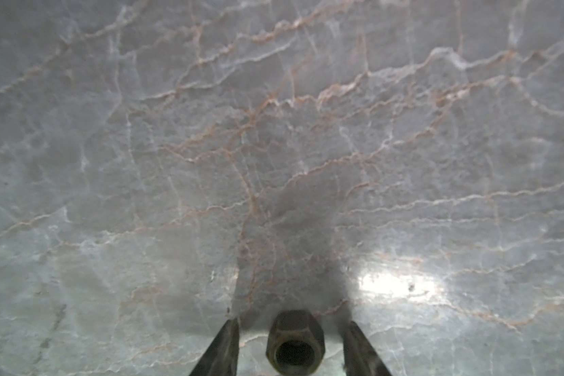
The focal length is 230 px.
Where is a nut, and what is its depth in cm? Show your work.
Location: (295, 342)
Endpoints: (267, 343), (324, 343)
Apparent size = 324 - 267 = 57 px
Actual size ≈ 2.1 cm
Distance from the camera = focal length × actual size / apparent size = 230 × 2.1 / 57 = 8.5 cm
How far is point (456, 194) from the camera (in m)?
0.076
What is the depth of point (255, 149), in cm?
7.6
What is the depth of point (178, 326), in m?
0.095
